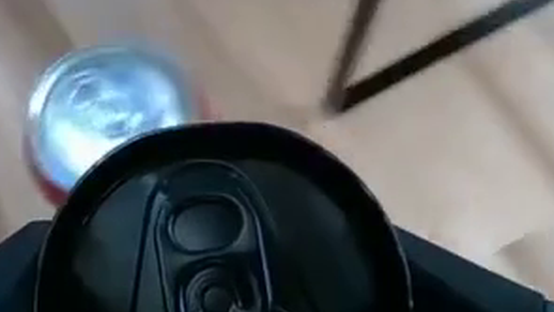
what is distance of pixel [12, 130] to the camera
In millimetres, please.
about 311 millimetres
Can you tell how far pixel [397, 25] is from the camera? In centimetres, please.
about 34.7 centimetres
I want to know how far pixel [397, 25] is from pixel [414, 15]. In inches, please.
about 0.4 inches
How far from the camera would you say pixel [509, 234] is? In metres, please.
about 0.316 metres
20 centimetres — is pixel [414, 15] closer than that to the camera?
no
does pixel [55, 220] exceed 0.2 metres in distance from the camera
no
